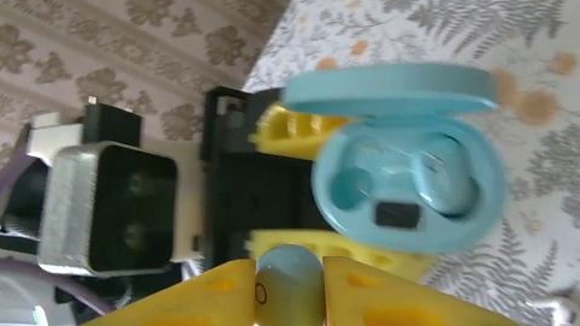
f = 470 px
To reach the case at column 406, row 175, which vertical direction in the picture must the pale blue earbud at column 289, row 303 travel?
Up
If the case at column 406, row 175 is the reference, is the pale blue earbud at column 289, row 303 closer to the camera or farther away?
Closer
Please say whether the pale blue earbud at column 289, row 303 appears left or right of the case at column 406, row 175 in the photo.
Left
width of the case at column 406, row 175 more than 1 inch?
Yes
